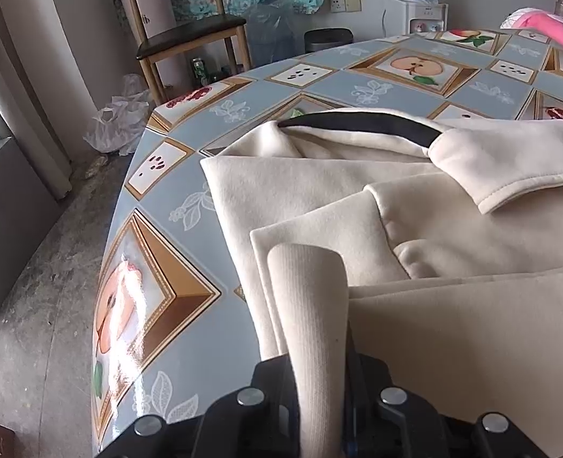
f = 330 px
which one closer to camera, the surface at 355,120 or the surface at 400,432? the surface at 400,432
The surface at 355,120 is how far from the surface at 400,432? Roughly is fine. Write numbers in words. twenty centimetres
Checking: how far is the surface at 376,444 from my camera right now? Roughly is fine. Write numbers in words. six centimetres
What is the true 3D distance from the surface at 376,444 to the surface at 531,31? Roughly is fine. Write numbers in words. seventy-four centimetres
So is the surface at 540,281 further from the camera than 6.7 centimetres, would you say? yes
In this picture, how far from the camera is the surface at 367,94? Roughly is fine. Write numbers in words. thirty-two centimetres
